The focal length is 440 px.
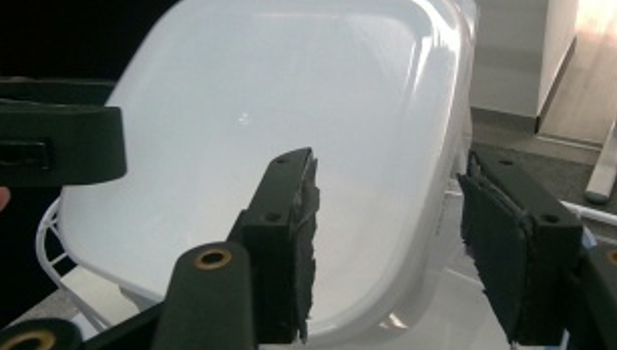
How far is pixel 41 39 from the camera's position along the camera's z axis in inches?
40.29

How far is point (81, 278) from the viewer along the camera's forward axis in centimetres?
31.1

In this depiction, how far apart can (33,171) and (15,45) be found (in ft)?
3.516

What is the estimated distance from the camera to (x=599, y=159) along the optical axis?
54.42 inches

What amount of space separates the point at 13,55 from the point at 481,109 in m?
1.504

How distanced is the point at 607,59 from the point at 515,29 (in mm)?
837

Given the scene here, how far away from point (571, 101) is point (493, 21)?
577mm

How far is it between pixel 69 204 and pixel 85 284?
11.0 centimetres

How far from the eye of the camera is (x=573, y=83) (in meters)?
1.803

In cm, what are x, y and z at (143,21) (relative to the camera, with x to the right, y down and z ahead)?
(-43.8, -41.4, 120.6)

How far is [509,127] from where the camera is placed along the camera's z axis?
65.48 inches

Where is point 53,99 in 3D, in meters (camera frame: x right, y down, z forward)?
(-0.102, -0.031, 0.186)

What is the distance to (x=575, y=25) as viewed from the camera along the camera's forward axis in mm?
2013

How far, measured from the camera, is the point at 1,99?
0.583 feet

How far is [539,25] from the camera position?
54.24 inches

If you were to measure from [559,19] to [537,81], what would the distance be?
0.274m

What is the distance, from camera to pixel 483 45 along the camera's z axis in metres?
1.521

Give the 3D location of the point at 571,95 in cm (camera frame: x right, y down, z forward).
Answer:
(112.1, -33.8, 174.1)
